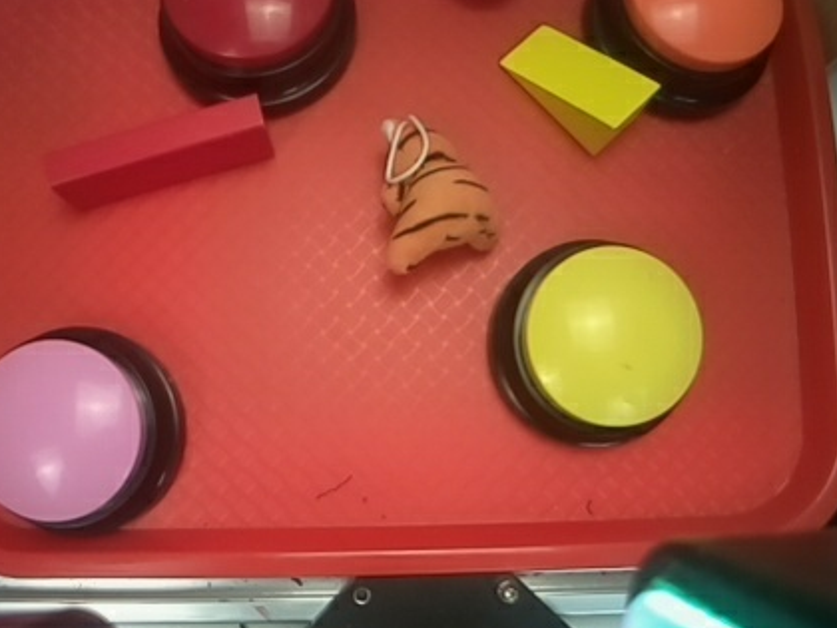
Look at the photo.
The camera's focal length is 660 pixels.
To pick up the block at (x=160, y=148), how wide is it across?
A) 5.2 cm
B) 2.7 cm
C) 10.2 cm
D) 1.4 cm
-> B)
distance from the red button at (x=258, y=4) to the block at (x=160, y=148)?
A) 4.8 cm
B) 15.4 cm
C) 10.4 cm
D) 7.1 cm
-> D)
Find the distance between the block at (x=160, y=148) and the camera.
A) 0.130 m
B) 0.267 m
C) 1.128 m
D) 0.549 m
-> B)
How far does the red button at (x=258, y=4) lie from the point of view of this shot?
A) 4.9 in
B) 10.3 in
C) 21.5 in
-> B)
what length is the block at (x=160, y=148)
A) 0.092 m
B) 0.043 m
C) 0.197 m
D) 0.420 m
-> A)
